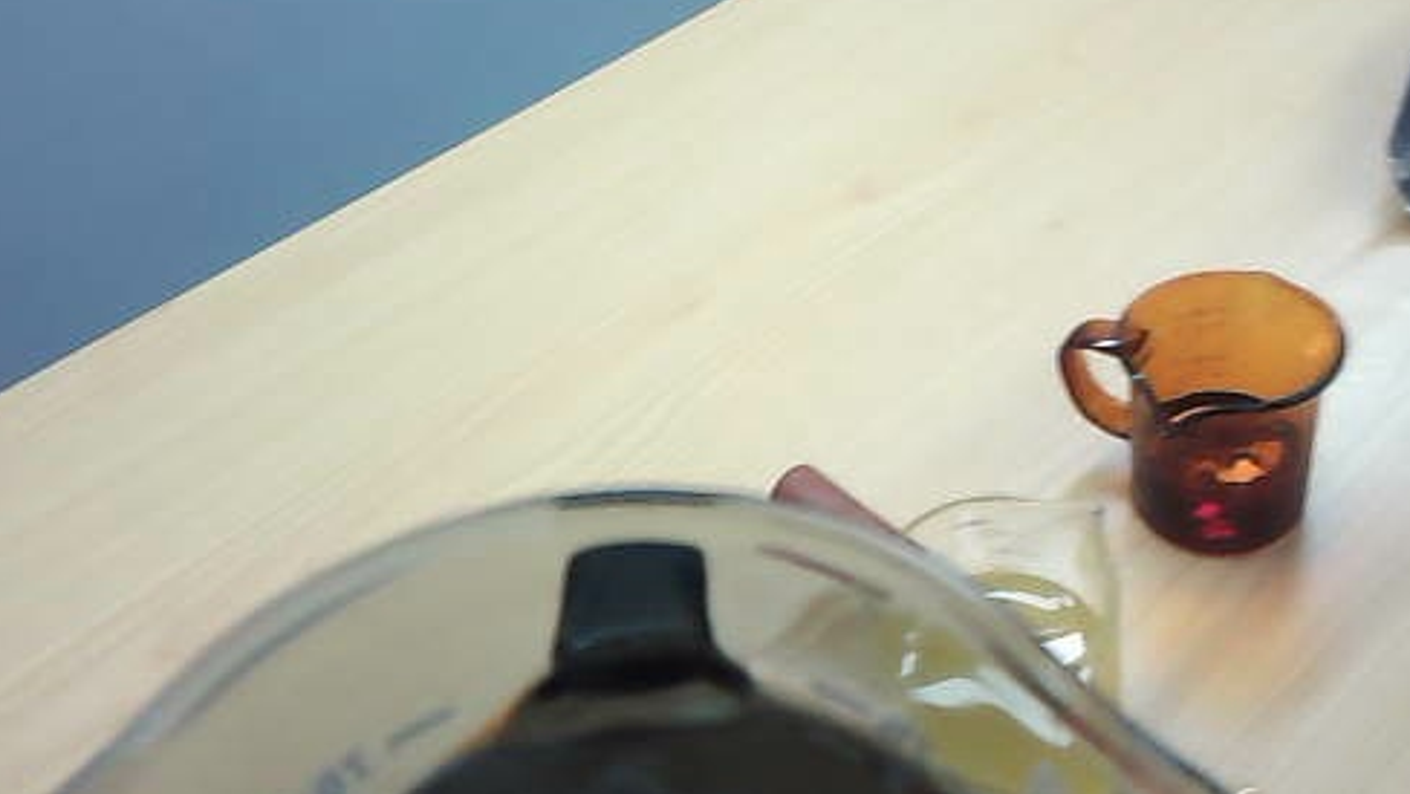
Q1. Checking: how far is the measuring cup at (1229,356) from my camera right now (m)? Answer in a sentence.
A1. The depth of the measuring cup at (1229,356) is 0.359 m.

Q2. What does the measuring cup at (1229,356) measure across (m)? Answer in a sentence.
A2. The real width of the measuring cup at (1229,356) is roughly 0.061 m.

